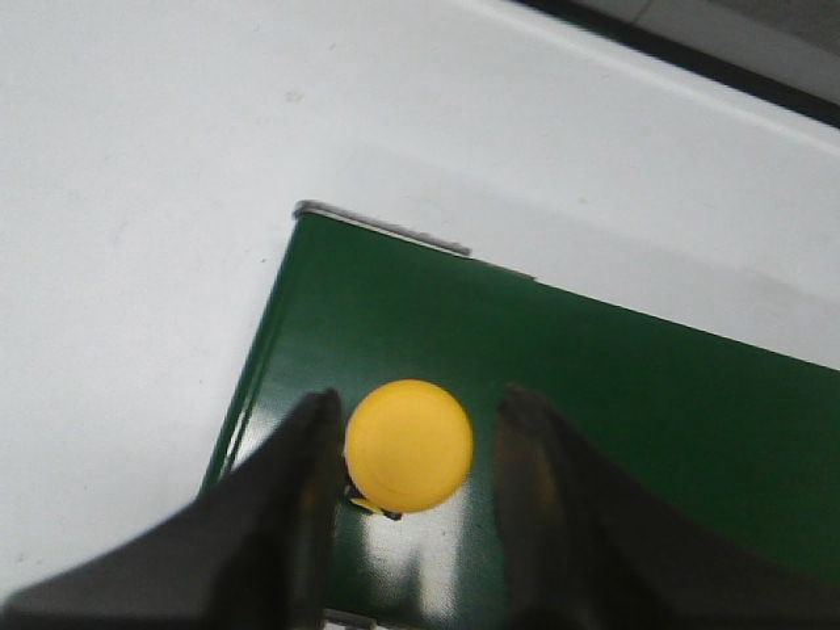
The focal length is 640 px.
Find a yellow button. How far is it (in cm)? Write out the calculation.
Pixel: (410, 432)
Edge pixels: (409, 379), (409, 511)
Apparent size = 511 - 379 = 132 px
Actual size ≈ 3.3 cm
Depth = focal length × actual size / apparent size = 640 × 3.3 / 132 = 16.0 cm
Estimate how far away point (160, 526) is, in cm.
7.7
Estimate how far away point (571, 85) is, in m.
0.41
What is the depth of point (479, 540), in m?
0.25
